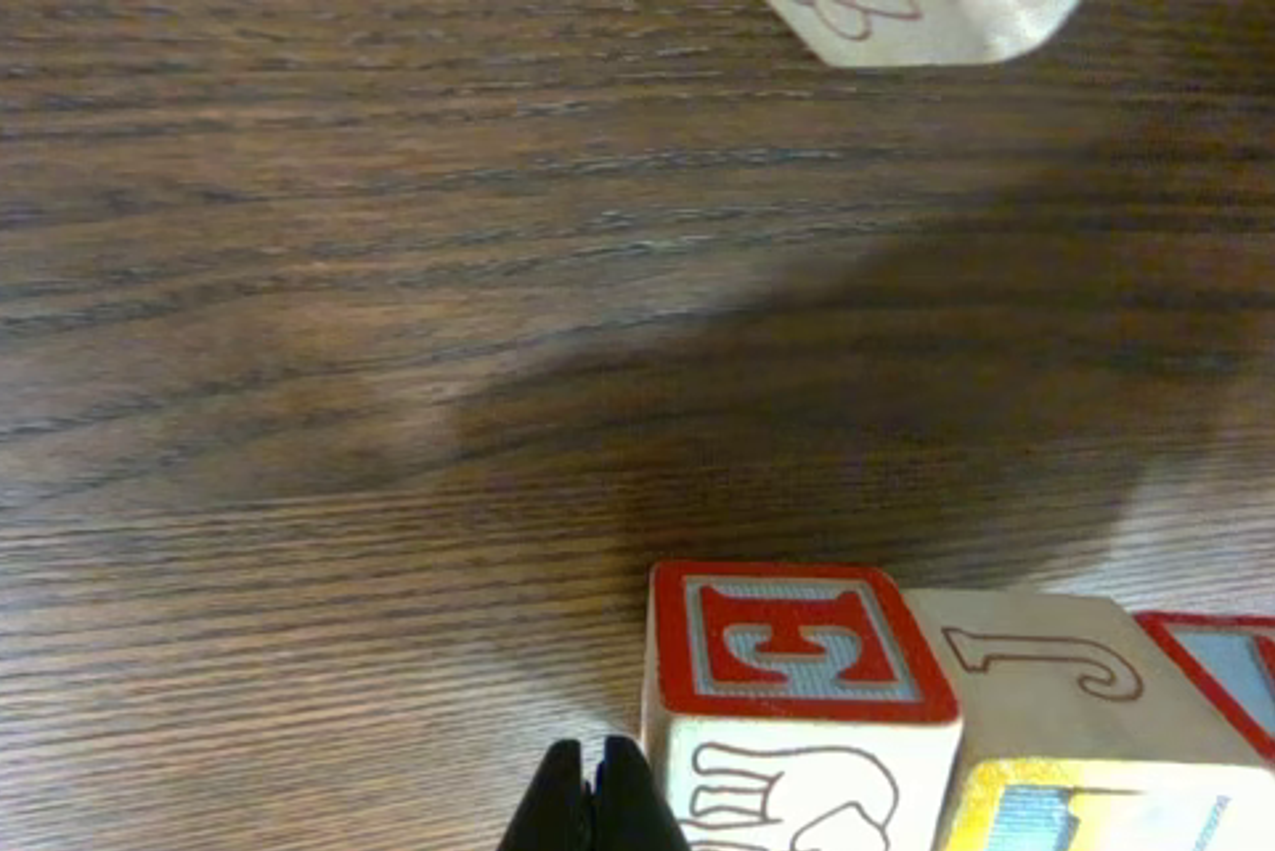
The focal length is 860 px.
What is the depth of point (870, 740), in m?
0.08
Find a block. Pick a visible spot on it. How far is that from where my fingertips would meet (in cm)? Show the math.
Where the fingertips would meet: pixel (595, 784), depth: about 9.5 cm
Block: pixel (799, 703), depth: about 8.5 cm
Forward = object depth - fingertip depth = 8.5 - 9.5 = -1.0 cm
Right of the fingertips: about 2.0 cm
Down from the fingertips: about -1.2 cm
Straight-line distance = sqrt(forward^2 + right^2 + down^2) = sqrt((-1.0)^2 + 2.0^2 + (-1.2)^2) = 2.5 cm
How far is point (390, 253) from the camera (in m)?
0.09
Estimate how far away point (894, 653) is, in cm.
9.2
